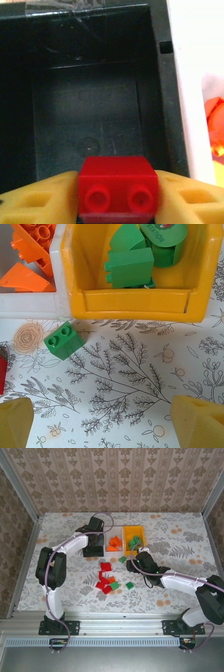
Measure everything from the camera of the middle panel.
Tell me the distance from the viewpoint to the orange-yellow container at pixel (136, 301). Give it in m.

About 0.162 metres

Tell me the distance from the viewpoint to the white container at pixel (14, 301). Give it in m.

About 0.194 metres

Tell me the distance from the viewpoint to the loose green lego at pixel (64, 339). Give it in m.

About 0.176 metres

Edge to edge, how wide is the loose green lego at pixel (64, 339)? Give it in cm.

About 3.1 centimetres

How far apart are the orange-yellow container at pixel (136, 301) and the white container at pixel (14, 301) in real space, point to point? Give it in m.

About 0.127 metres

